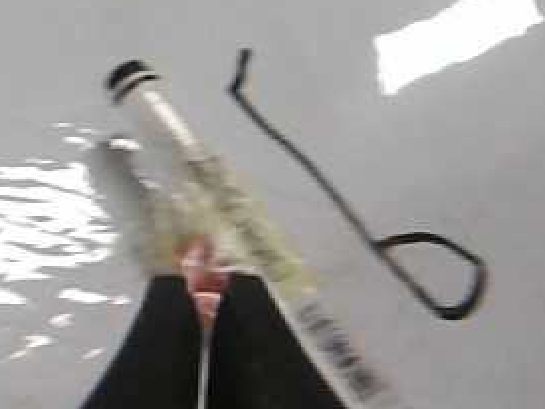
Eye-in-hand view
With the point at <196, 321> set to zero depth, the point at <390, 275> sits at 0.172 metres.
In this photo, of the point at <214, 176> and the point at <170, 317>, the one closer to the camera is the point at <170, 317>.
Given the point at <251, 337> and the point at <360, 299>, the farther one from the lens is the point at <360, 299>.
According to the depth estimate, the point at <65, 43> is 0.284 metres from the camera.
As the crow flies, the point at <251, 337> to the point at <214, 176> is 0.170 metres.
